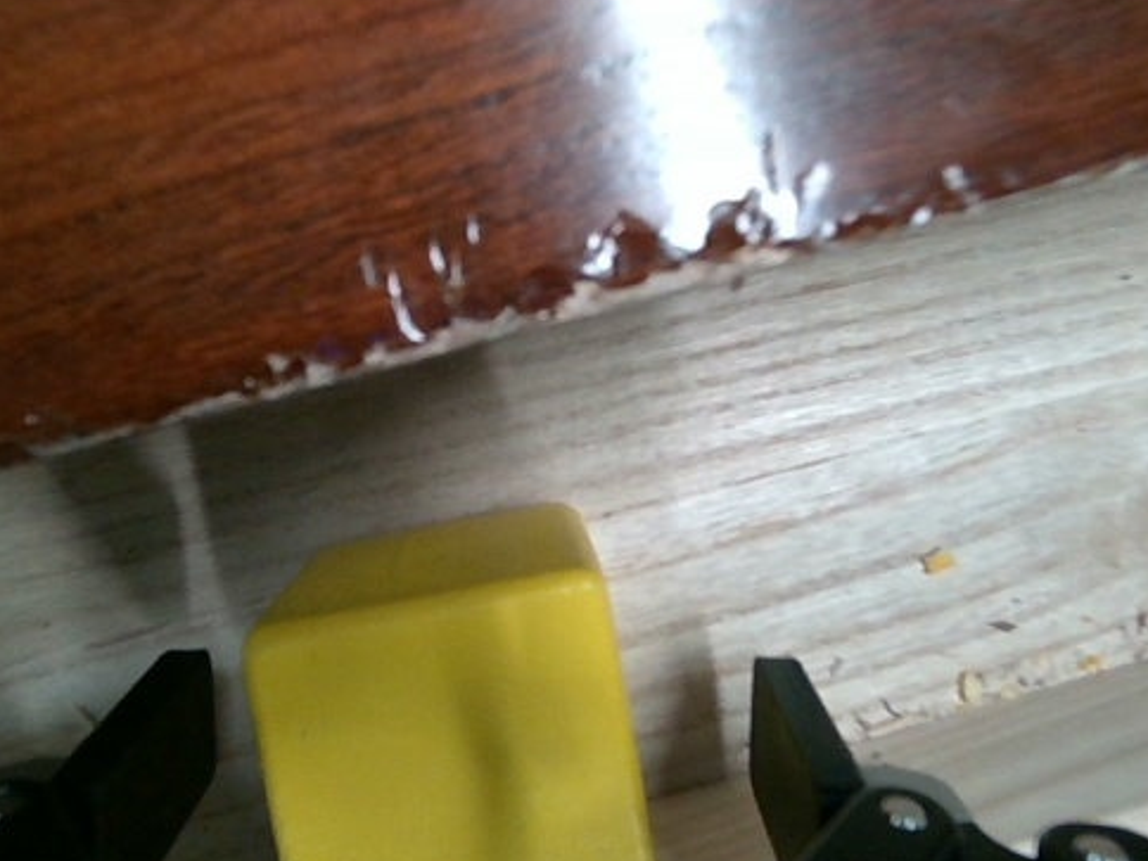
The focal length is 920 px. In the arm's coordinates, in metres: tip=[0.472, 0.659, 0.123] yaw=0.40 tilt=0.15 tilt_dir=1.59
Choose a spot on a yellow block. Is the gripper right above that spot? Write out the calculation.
Yellow block: at (442, 710)
Going straight down, the gripper lands at: (491, 679)
Error right in the picture ≈ -0.006 m
Error up in the picture ≈ 0.010 m (measured in the arm's xy plane; from this camera angle, the point appears below the landing spot)
Picture right, in the arm's axes = (cos(yaw), sin(yaw)) = (cos(0.40), sin(0.40)) = (0.921, 0.389)
Picture up, in the arm's axes = (-sin(yaw), cos(yaw)) = (-0.389, 0.921)
Move = error right × picture right + error up × picture up = -0.006 × (0.921, 0.389) + 0.010 × (-0.389, 0.921) = (-0.009, 0.007) m
New position = tip + move = (0.472, 0.659) + (-0.009, 0.007) = (0.463, 0.666) m
Distance to move = √((-0.009)² + 0.007²) = 0.011 m
Lined up (within 0.02 m)? 0.011 < 0.02, so yes
